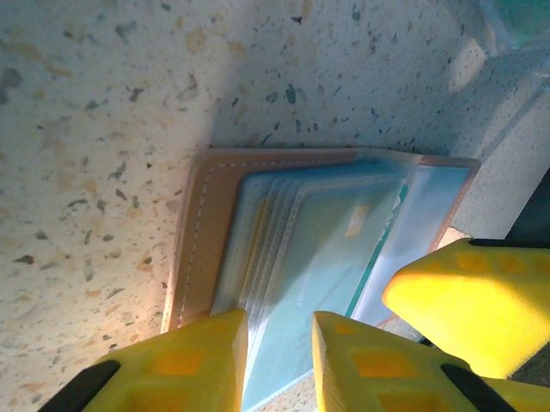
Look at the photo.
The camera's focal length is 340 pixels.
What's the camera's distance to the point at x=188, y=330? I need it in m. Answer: 0.08
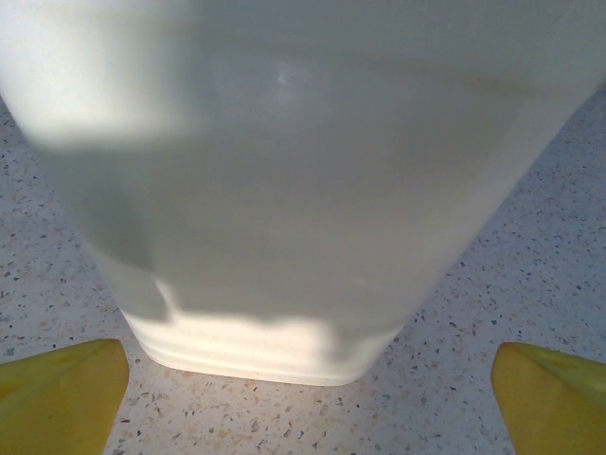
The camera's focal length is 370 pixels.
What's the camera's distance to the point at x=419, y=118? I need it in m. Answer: 0.06
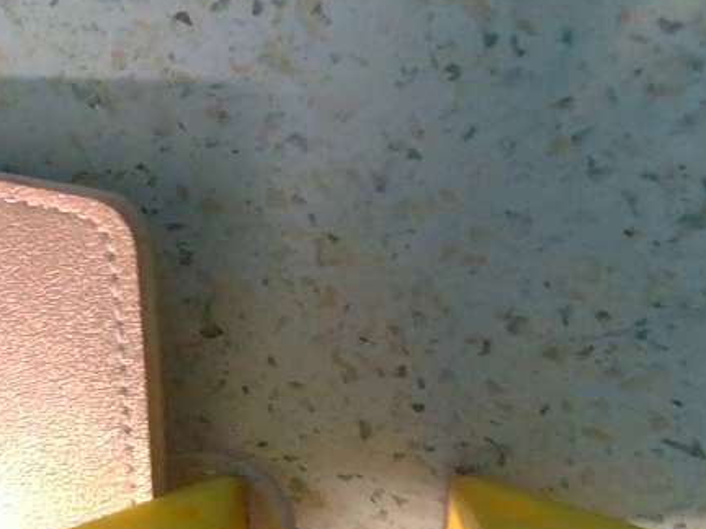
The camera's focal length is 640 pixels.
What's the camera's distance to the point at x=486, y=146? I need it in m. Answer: 0.08
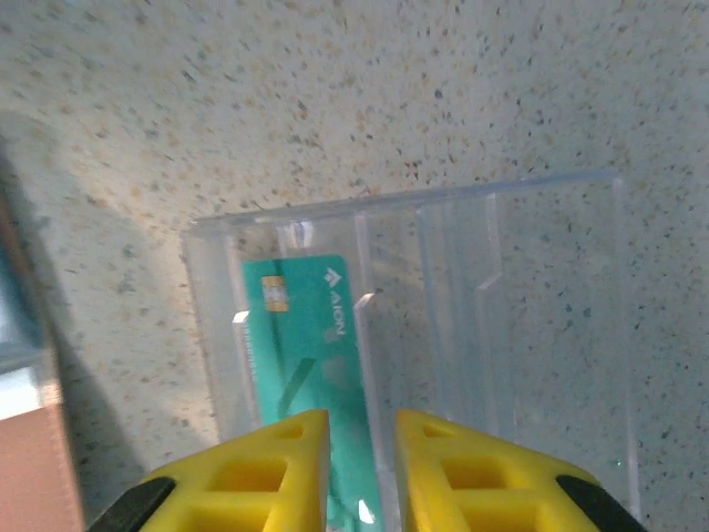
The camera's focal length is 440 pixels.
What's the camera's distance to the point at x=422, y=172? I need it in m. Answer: 0.16
